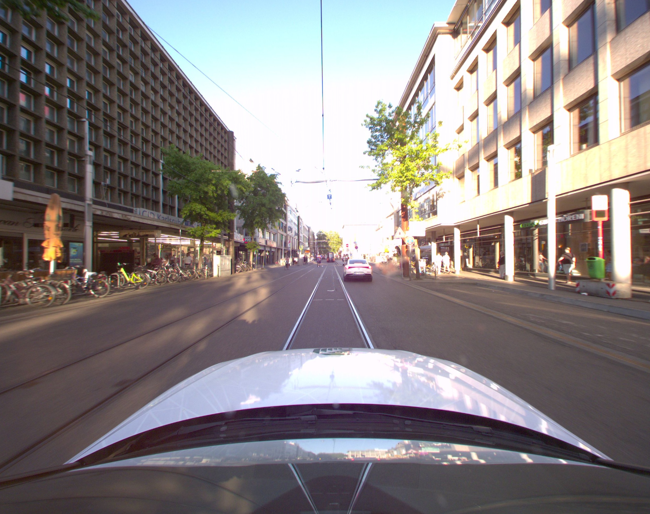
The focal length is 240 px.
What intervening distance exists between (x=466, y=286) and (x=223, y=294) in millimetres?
11660

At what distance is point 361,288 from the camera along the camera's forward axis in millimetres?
12077

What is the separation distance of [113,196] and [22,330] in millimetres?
12805

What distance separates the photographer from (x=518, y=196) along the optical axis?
12.3 meters

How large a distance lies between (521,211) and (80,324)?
1878 centimetres

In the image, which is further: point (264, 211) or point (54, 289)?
point (264, 211)

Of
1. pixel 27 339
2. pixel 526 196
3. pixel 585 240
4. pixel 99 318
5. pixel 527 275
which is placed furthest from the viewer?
pixel 527 275

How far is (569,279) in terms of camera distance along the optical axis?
38.8 feet

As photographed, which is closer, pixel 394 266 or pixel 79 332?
pixel 79 332

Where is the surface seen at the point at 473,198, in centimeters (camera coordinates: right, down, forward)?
(964, -380, 1628)

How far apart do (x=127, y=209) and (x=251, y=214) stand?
11.3m

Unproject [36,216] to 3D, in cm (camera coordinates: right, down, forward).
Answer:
(-1287, -170, 1069)

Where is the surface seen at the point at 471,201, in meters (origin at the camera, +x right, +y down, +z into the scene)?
(9.61, -3.59, 16.49)

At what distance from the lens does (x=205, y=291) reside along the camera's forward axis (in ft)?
37.4

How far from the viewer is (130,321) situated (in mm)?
5976

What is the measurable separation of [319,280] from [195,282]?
25.0 ft

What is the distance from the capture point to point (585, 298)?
7.63 m

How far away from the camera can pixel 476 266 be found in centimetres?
2350

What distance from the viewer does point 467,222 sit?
17709 mm

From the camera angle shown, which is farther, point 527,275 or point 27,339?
point 527,275

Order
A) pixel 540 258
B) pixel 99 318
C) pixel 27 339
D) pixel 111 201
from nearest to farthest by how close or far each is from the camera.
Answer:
pixel 27 339
pixel 99 318
pixel 111 201
pixel 540 258

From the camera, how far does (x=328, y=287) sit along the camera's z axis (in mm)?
12503

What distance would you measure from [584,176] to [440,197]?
9.99 metres
